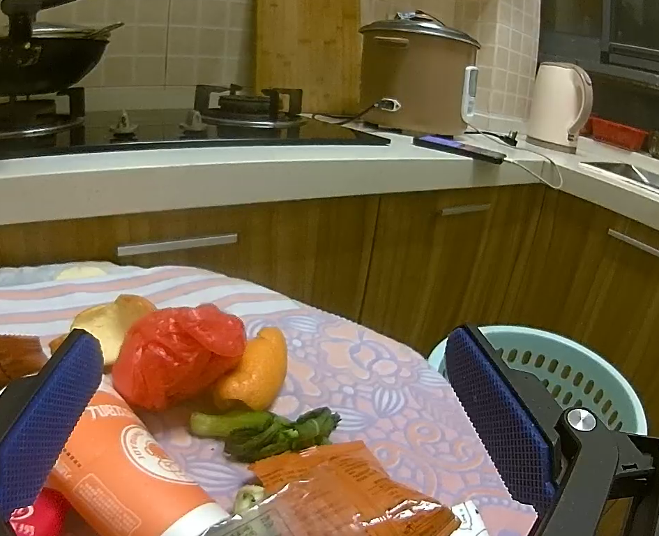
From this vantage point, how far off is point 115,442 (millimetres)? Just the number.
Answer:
171
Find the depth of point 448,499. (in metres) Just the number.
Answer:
0.231
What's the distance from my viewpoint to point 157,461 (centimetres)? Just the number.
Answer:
17.6
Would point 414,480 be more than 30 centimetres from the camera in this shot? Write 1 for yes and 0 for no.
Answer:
0
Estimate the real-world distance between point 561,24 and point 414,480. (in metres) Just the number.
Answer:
1.626
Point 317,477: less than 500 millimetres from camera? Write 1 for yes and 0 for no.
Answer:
1
